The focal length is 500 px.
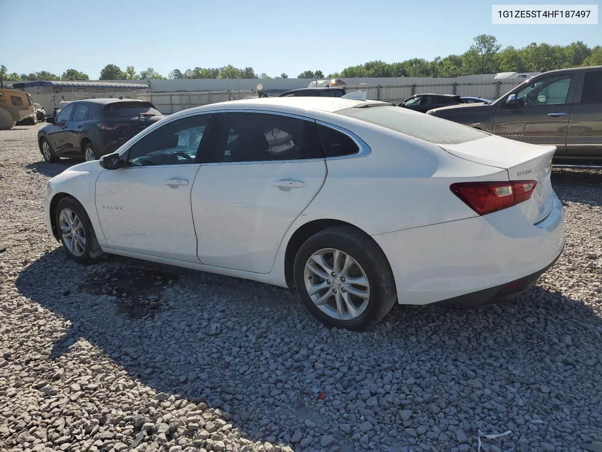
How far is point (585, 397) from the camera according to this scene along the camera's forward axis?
2.88 meters

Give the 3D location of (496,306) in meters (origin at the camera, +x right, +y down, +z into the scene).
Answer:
(1.56, 0.64, 4.00)

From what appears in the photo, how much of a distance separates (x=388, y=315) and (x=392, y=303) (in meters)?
0.45

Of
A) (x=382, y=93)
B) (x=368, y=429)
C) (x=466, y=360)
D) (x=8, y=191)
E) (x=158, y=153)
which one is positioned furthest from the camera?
(x=382, y=93)

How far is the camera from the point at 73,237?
5344mm

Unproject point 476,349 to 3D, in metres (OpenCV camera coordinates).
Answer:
(1.21, 0.85, 3.44)

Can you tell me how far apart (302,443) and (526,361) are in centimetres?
162

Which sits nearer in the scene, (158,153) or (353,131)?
(353,131)

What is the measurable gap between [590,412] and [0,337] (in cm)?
405

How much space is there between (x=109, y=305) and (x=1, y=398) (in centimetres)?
135

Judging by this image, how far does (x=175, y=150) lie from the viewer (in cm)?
453

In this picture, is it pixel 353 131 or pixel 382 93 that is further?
pixel 382 93

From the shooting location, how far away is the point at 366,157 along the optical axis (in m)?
3.44

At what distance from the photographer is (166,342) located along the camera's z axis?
3738 mm

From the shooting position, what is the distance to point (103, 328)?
156 inches

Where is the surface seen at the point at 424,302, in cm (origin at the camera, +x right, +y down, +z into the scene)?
(82, 51, 334)

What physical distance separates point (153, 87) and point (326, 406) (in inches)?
2797

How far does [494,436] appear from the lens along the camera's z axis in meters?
2.59

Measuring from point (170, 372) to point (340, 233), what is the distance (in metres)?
1.47

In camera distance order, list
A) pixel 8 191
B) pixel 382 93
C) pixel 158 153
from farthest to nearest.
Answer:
pixel 382 93
pixel 8 191
pixel 158 153

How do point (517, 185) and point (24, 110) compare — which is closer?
point (517, 185)

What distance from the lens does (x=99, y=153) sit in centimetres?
1189

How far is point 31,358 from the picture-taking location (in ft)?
11.6
